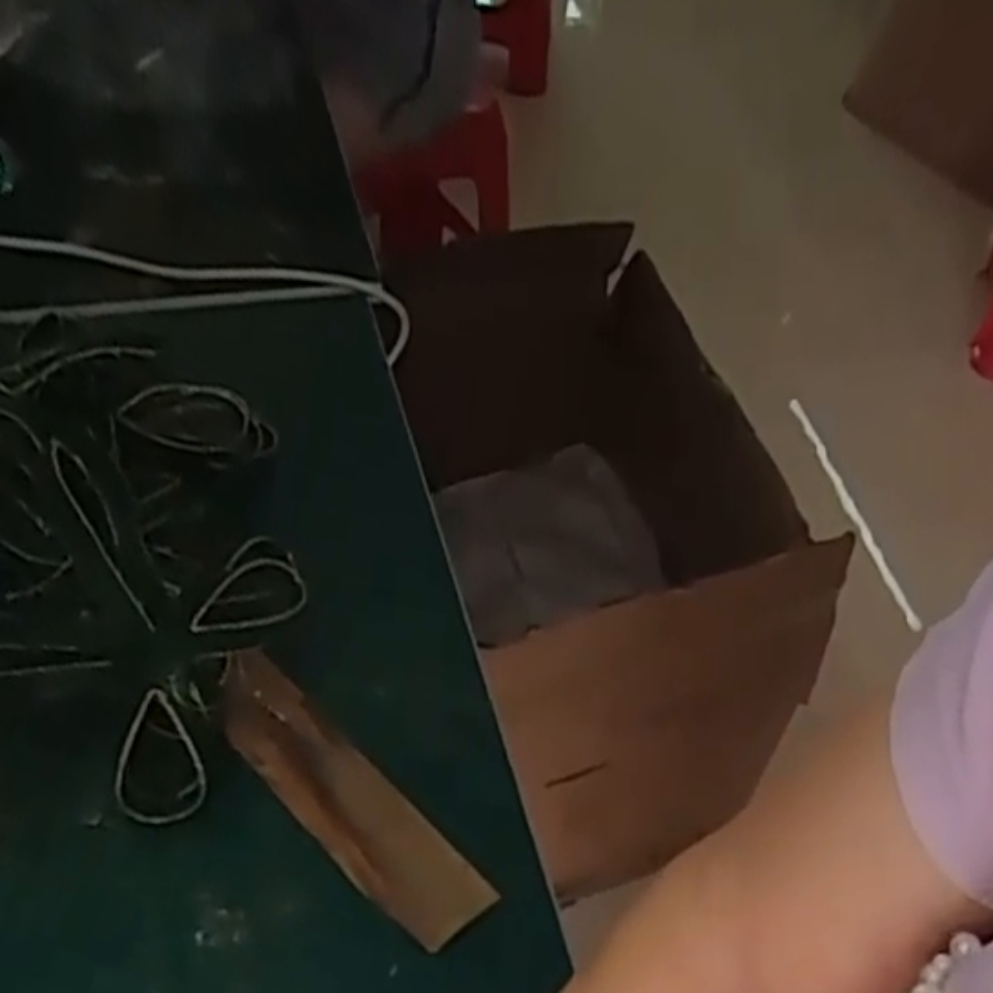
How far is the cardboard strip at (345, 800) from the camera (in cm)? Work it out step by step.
Endpoints: (224, 683), (464, 927)
True size: about 18.7 cm
Size in the image = sqrt((464 - 224)^2 + (927 - 683)^2) = 342 px
Focal length: about 1140 px
Distance from the camera = focal length * true size / size in the image = 1140 * 18.7 / 342 = 62.3 cm
